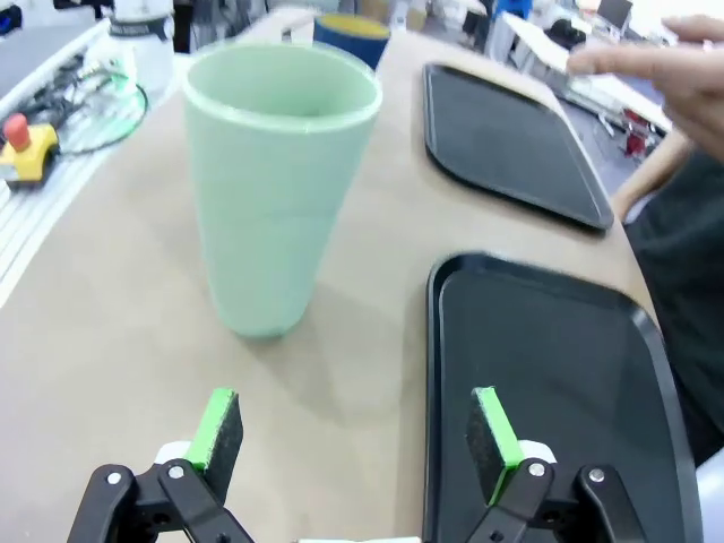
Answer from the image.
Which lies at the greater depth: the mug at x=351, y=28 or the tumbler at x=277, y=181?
mug
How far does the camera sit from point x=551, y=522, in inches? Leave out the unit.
3.3
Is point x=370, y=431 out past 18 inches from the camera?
no
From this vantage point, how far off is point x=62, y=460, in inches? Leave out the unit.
7.0
